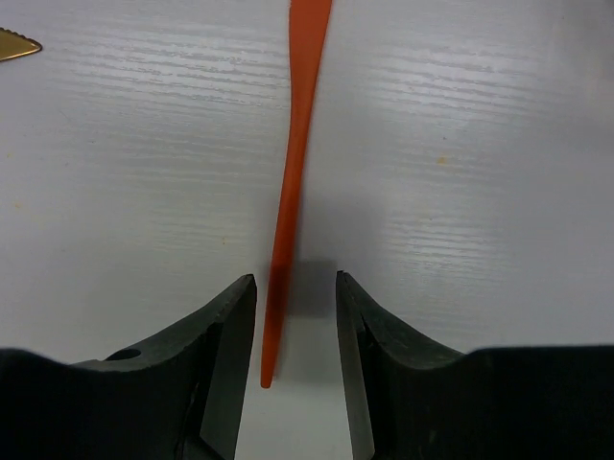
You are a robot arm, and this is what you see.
Query: Tell me the distance from the viewpoint to the point at (427,249).
(A) 10.3 cm
(B) 15.5 cm
(C) 23.3 cm
(D) 6.8 cm
Result: (B)
Query: I want the one farther from the camera, the point at (154,322) or the red-orange knife near (288,192).
(A) the red-orange knife near (288,192)
(B) the point at (154,322)
Result: (B)
Query: At what distance from the camera does the point at (289,211) appear?
(A) 15.0 cm
(B) 8.1 cm
Result: (A)
Query: Estimate how far from the lens the point at (225,58) is.
(A) 3.3 cm
(B) 13.6 cm
(C) 8.5 cm
(D) 5.3 cm
Result: (B)
Query: If you measured straight from the red-orange knife near (288,192) to the point at (372,292) with a ruler, what would you get?
(A) 5.6 cm
(B) 3.4 cm
Result: (A)
Query: Find the depth of the point at (372,292).
(A) 75.2 cm
(B) 34.9 cm
(C) 16.2 cm
Result: (C)
Query: Estimate how far from the lens the point at (92,177) is.
(A) 27.0 cm
(B) 47.5 cm
(C) 15.3 cm
(D) 8.7 cm
Result: (C)
Query: How far does the camera sit from the point at (78,311)?
(A) 17.4 cm
(B) 9.4 cm
Result: (A)
